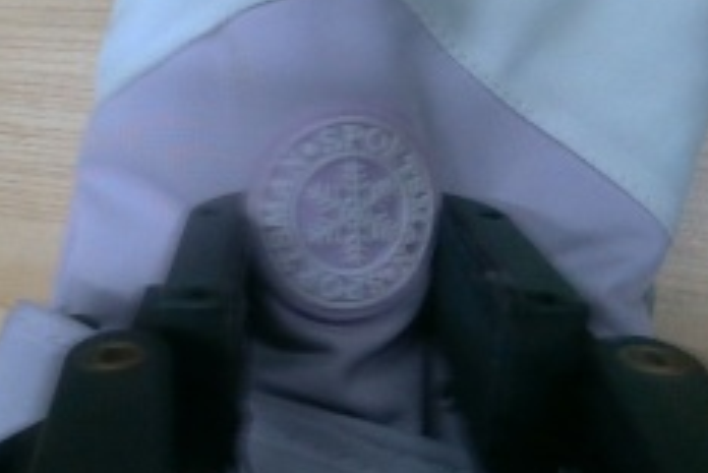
Query: I'm curious how wide the round snowflake badge at (343,193) is.
Result: 1.0 inches
Query: Please tell me the depth of the round snowflake badge at (343,193) as seen from the camera.
Result: 3.6 inches
